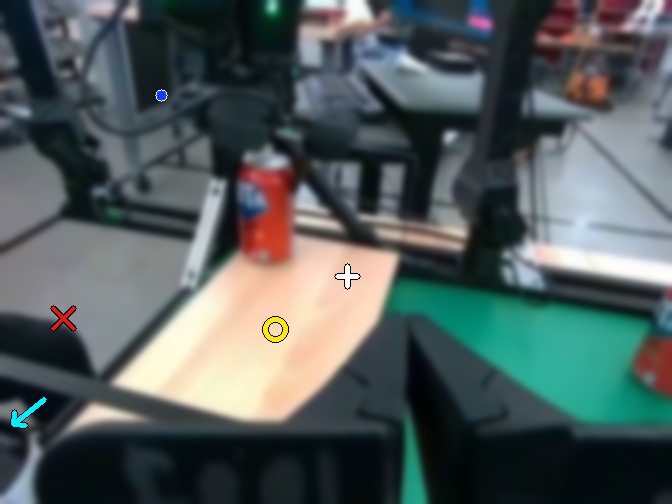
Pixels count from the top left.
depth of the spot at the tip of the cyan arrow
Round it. 22 centimetres.
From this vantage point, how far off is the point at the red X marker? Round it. 174 centimetres.
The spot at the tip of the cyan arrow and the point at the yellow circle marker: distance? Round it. 25 centimetres.
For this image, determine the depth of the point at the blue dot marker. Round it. 322 centimetres.
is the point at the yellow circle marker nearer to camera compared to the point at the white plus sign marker Yes.
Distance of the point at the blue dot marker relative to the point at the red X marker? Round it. 201 centimetres.
